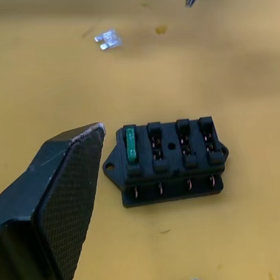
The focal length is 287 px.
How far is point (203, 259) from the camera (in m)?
0.16
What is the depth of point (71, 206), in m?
0.07
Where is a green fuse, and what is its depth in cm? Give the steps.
Location: (131, 144)
Edge pixels: (130, 127), (132, 162)
Apparent span = √((132 − 130)² + (162 − 127)²) = 35 px
Actual span ≈ 2.1 cm
Distance from the camera = focal length × actual span ÷ apparent span = 287 × 2.1 ÷ 35 = 17.2 cm
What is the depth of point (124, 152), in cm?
16.8
